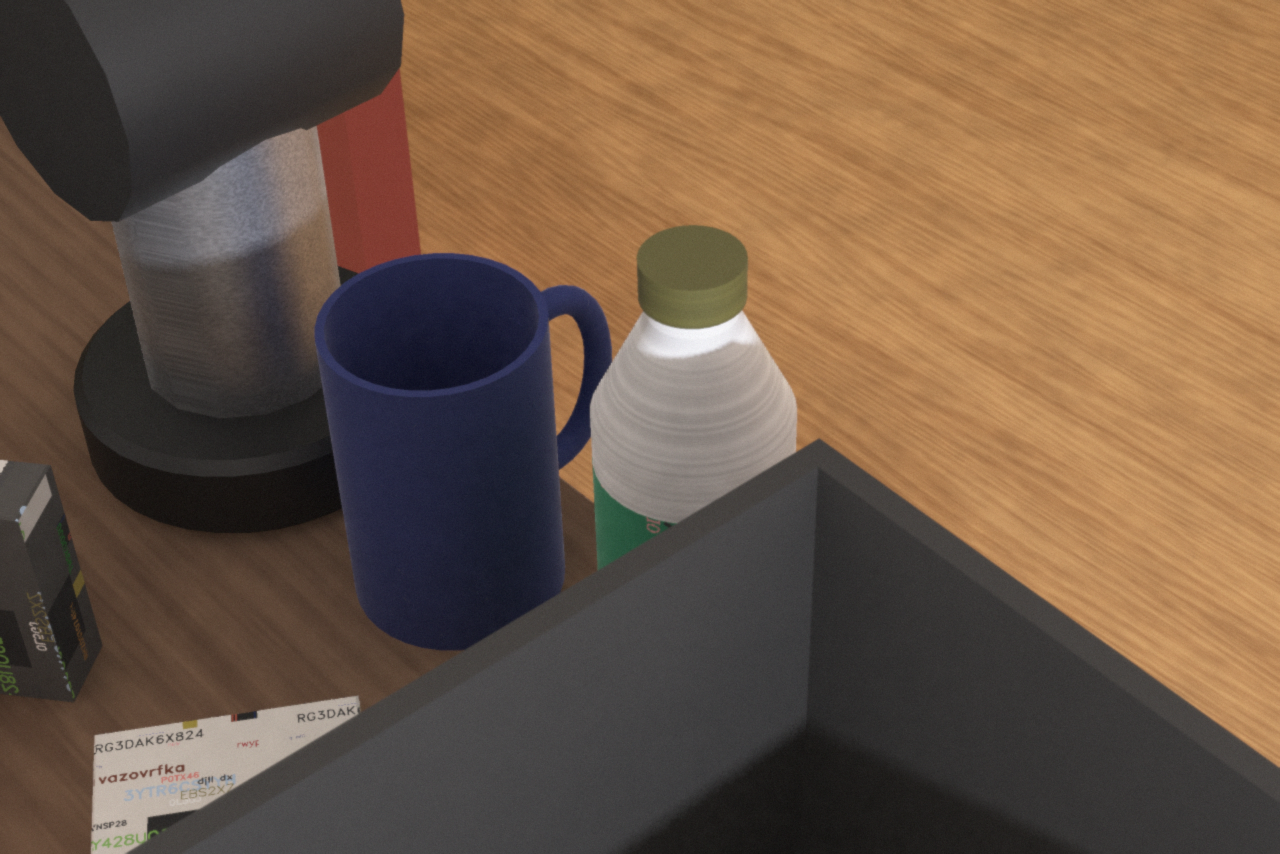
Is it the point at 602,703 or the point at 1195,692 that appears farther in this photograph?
the point at 1195,692

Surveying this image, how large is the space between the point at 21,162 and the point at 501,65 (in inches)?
58.58

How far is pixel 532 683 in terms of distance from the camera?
455 millimetres

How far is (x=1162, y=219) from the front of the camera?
209.6 centimetres

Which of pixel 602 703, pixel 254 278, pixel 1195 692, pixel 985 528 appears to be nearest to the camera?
pixel 602 703

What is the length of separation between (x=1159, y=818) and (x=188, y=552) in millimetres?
388

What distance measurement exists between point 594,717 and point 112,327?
1.153 ft

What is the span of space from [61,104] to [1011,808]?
35.7cm

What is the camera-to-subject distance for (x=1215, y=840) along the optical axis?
1.412ft

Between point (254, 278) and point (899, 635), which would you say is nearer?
point (899, 635)

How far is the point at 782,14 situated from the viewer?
2435mm

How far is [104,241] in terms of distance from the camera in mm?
860

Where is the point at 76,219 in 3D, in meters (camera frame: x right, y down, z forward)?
(-0.244, -0.090, 0.873)

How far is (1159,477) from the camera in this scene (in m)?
1.798

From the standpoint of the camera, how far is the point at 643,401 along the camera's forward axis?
0.556 meters

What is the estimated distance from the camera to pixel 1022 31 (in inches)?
94.14

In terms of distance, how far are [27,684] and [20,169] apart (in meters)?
0.324

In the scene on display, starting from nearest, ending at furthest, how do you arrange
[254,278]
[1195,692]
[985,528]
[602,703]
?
[602,703]
[254,278]
[1195,692]
[985,528]

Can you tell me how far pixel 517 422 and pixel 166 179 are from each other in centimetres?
13.2

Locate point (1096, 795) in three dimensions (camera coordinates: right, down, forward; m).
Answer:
(0.103, 0.084, 0.458)

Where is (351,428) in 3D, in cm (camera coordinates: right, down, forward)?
(-8.9, 0.0, 62.4)

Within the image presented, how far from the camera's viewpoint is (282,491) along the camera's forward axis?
0.707m

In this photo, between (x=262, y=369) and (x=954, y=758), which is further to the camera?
(x=262, y=369)
